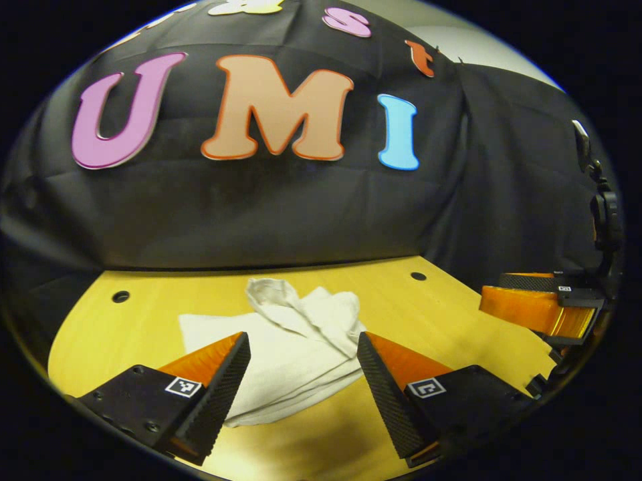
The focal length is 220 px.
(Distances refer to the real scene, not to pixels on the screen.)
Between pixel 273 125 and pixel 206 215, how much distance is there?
25.9 centimetres

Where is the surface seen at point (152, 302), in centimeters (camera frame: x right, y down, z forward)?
(-36.9, 15.8, 34.7)

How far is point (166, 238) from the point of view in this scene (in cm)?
38.7

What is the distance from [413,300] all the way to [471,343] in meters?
0.20

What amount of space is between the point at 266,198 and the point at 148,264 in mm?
349

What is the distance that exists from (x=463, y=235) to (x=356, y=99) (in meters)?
0.64

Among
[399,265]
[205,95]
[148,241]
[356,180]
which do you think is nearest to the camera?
[205,95]

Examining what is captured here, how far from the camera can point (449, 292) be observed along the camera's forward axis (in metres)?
0.52

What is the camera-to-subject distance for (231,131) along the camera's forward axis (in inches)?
13.55

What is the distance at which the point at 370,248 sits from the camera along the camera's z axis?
60.2cm

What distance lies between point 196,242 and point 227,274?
0.431ft

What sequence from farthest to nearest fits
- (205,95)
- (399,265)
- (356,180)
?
(399,265) > (356,180) > (205,95)

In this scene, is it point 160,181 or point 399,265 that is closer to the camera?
point 160,181

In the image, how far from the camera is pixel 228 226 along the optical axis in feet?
1.44

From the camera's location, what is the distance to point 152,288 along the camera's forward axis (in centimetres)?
38.9

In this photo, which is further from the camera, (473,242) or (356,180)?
(473,242)

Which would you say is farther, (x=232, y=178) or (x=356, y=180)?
(x=356, y=180)

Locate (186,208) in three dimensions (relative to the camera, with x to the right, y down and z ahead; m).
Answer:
(-0.281, -0.077, 0.381)

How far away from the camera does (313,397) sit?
0.712 feet

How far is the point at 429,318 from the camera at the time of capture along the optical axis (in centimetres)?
41.5

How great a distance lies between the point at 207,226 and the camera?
1.374ft

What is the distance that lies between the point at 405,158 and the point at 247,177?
1.413 ft

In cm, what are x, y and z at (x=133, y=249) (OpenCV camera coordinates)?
(-43.7, 2.2, 35.9)
